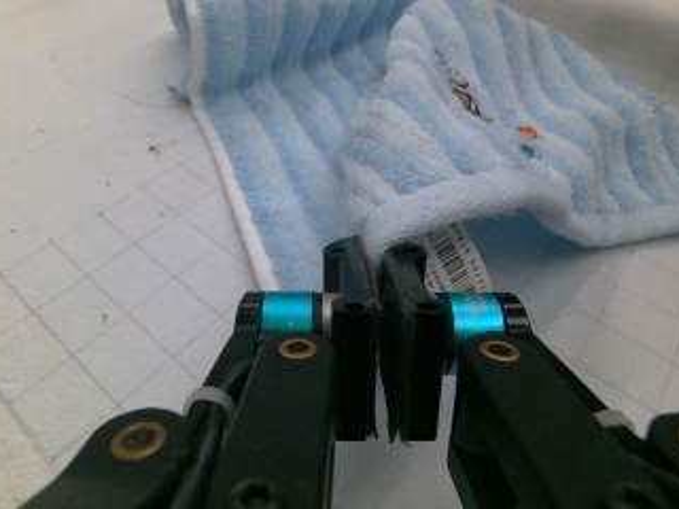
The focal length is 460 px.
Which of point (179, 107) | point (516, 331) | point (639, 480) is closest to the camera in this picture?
point (639, 480)

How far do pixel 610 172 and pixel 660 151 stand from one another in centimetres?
3.1

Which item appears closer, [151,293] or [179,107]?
[151,293]

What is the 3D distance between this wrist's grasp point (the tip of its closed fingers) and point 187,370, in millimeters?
62

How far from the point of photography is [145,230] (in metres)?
0.17

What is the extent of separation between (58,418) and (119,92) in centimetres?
17.3

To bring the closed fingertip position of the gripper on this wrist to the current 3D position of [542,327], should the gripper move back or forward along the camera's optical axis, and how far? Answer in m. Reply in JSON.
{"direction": "forward", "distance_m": 0.039}

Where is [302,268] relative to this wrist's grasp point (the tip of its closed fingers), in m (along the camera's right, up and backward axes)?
(-0.019, 0.003, -0.049)

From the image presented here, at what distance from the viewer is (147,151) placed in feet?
0.66

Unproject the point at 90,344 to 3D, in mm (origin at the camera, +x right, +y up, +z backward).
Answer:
(-77, -28, -140)

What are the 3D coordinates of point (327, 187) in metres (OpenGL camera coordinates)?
(-0.005, 0.028, -0.190)

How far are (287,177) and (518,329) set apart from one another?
5.24 inches

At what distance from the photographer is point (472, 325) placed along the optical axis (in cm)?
8.1

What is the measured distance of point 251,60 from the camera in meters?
0.22

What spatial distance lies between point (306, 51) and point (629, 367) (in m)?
0.20

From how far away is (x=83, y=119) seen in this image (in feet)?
0.71

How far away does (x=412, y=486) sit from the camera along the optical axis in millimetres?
119

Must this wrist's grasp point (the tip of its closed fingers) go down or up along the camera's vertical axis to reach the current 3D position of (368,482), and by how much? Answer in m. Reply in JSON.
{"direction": "down", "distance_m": 0.052}

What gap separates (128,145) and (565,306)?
191mm

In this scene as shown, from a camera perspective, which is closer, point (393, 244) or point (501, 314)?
point (501, 314)

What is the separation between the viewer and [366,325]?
8.1 cm

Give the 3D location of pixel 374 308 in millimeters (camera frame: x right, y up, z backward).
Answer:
(6, -10, -83)

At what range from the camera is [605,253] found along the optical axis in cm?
17.5

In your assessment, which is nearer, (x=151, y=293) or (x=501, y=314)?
(x=501, y=314)

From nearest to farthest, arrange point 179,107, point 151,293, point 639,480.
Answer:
point 639,480, point 151,293, point 179,107

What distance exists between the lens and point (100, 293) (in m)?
0.15

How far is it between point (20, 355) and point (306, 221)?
0.10m
